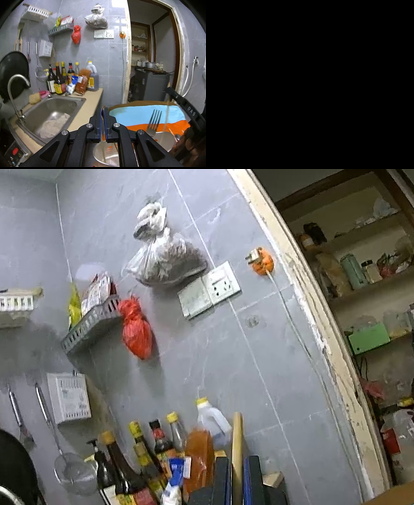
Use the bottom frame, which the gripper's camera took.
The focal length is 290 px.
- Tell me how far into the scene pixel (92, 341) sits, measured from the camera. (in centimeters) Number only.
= 95
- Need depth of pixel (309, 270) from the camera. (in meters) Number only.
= 0.66
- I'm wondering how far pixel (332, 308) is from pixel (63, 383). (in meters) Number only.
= 1.69
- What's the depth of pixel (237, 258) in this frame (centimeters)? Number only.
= 70
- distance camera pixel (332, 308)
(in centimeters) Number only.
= 182
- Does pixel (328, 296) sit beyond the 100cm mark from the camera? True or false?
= true
